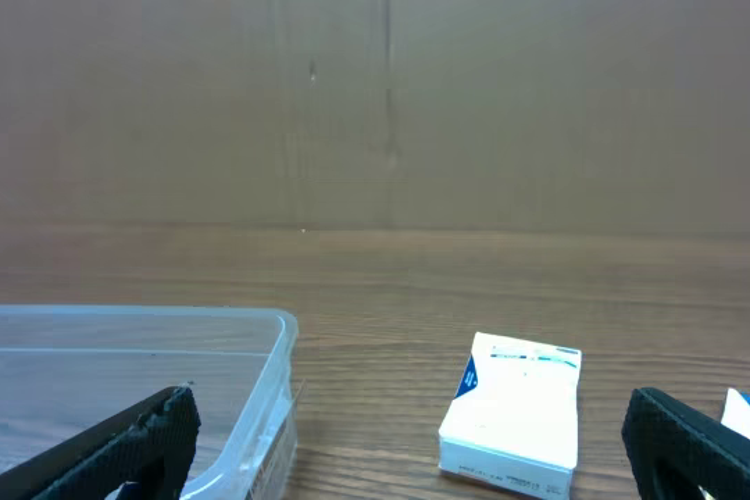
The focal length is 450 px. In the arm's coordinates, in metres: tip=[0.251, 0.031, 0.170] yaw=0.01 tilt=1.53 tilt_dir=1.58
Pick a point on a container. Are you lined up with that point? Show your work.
Container: pixel (64, 361)
Going straight down, the gripper lands: below the picture
Error right in the picture ~ -0.252 m
Error up in the picture ~ 0.184 m
Picture right, in the arm's axes = (cos(yaw), sin(yaw)) = (cos(0.01), sin(0.01)) = (1.000, 0.010)
Picture up, in the arm's axes = (-sin(yaw), cos(yaw)) = (-0.010, 1.000)
Move = error right * picture right + error up * picture up = -0.252 * (1.000, 0.010) + 0.184 * (-0.010, 1.000) = (-0.254, 0.181) m
New position = tip + move = (0.251, 0.031) + (-0.254, 0.181) = (-0.003, 0.212) m
Length of the move = sqrt((-0.254)**2 + 0.181**2) = 0.312 m
Lined up (within 0.02 m)? 0.312 >= 0.02, so no
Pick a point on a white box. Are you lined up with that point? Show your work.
White box: pixel (509, 431)
Going straight down, the gripper lands: below the picture
Error right in the picture ~ 0.059 m
Error up in the picture ~ 0.125 m
Picture right, in the arm's axes = (cos(yaw), sin(yaw)) = (cos(0.01), sin(0.01)) = (1.000, 0.010)
Picture up, in the arm's axes = (-sin(yaw), cos(yaw)) = (-0.010, 1.000)
Move = error right * picture right + error up * picture up = 0.059 * (1.000, 0.010) + 0.125 * (-0.010, 1.000) = (0.058, 0.126) m
New position = tip + move = (0.251, 0.031) + (0.058, 0.126) = (0.309, 0.157) m
Length of the move = sqrt(0.058**2 + 0.126**2) = 0.139 m
Lined up (within 0.02 m)? 0.139 >= 0.02, so no
